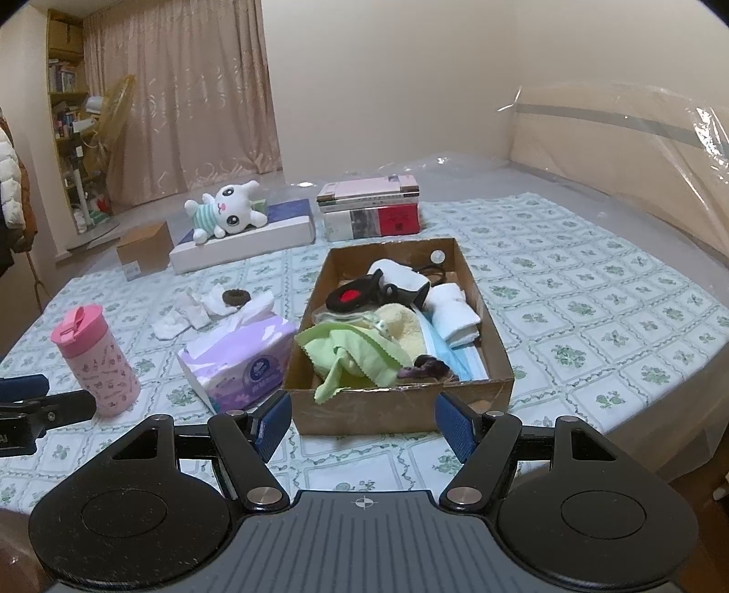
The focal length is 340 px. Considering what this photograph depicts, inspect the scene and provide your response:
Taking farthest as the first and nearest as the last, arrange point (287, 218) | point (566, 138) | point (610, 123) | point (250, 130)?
point (250, 130)
point (566, 138)
point (610, 123)
point (287, 218)

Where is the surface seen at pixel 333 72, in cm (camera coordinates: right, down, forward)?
(-12.9, -108.8, 126.0)

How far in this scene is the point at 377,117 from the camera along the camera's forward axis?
55.22 inches

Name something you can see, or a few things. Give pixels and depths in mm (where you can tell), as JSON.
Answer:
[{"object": "rolled white cloth", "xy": [456, 312], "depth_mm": 410}, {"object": "blue face mask", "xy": [456, 364]}, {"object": "flat white box", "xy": [256, 236], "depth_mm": 730}, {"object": "green-patterned sheet", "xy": [592, 291], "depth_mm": 499}, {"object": "green cloth", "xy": [354, 355], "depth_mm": 316}, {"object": "yellow towel", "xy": [401, 326], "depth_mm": 372}]

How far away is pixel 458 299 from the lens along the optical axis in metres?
0.439

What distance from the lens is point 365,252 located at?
564 millimetres

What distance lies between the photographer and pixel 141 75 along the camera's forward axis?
152.2cm

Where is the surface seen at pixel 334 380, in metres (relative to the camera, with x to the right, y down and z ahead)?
(-0.024, 0.057, 0.296)

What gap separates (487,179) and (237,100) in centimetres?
166.2

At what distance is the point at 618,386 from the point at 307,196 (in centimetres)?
115.9

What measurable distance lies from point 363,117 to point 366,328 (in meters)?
1.394

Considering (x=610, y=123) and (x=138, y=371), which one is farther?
(x=610, y=123)

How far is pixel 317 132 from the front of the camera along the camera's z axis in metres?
1.394

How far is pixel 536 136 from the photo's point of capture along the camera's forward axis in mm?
1342

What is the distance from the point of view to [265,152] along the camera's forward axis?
1.976 meters

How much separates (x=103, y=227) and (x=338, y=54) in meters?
1.622

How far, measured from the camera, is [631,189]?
34.45 inches

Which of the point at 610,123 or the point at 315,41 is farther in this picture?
the point at 315,41
